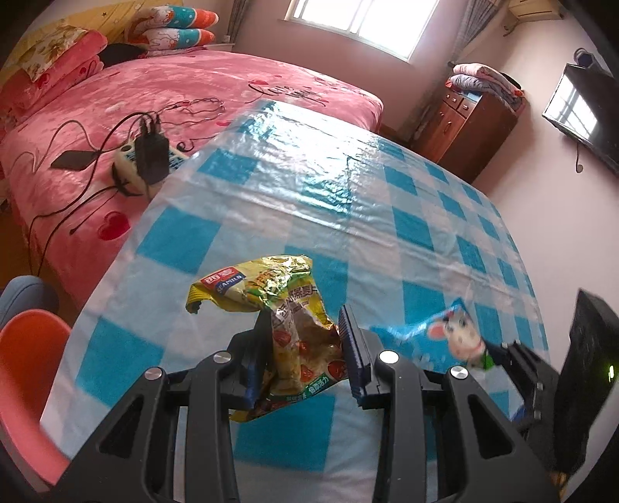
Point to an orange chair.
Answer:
(23,379)

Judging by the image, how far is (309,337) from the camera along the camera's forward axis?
10.1 cm

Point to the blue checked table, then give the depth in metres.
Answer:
(348, 201), 0.261 metres

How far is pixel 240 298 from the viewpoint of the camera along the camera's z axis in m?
0.089

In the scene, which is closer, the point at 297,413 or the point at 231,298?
the point at 231,298

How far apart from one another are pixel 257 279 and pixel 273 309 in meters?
0.016

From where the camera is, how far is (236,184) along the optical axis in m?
0.226

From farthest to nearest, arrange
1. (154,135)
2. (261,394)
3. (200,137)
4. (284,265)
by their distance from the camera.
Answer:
(200,137) > (154,135) > (284,265) > (261,394)

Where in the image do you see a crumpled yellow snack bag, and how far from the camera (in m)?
[286,310], 0.093 m

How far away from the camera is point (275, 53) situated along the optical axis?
1936 millimetres

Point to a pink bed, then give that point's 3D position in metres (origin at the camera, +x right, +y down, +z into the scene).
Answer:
(194, 97), at (-0.352, -0.487, 0.566)

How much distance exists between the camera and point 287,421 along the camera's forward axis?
0.384ft

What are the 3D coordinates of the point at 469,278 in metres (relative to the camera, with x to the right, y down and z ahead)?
(0.207, 0.033, 0.249)

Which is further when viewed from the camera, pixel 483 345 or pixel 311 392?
pixel 483 345

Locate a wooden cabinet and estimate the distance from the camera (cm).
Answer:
[476, 128], 106.4 cm

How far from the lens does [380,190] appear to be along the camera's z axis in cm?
29.8

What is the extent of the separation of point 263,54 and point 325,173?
9.059 ft

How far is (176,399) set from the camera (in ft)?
0.197

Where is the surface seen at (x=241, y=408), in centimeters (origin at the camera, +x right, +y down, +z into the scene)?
(-2.0, 4.9, 6.1)

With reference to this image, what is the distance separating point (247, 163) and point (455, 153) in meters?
1.557

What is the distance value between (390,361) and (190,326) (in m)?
0.121

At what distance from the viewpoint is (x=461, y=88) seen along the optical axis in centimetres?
116.5
